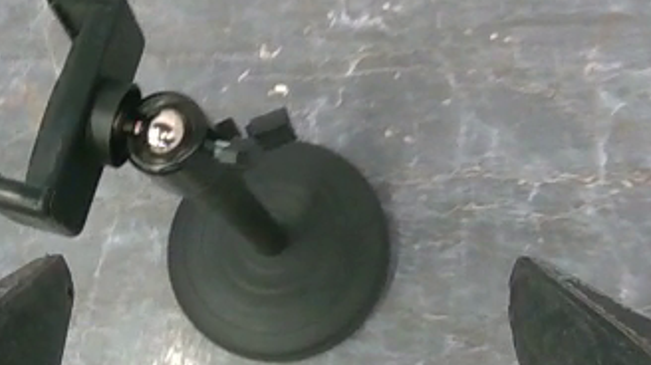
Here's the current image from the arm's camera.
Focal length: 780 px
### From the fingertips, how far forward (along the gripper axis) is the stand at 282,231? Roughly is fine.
To be level with the stand at 282,231, the gripper must still advance 5 in.

